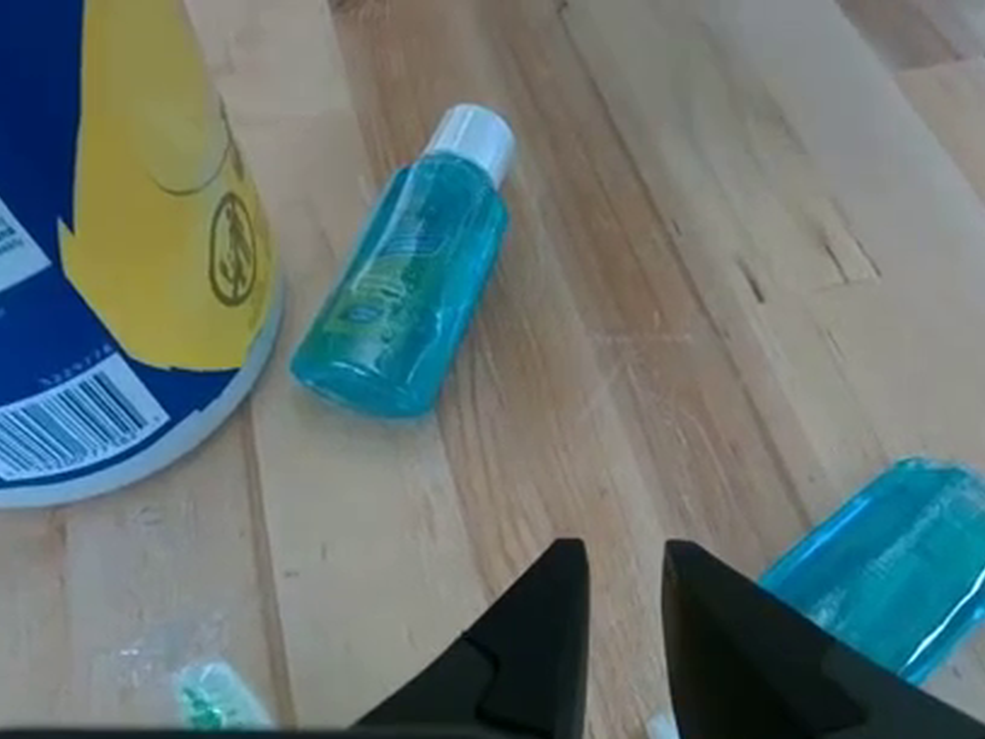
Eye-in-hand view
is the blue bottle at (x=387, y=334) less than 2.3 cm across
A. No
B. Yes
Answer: A.
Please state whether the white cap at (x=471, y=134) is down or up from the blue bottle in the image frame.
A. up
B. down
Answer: A.
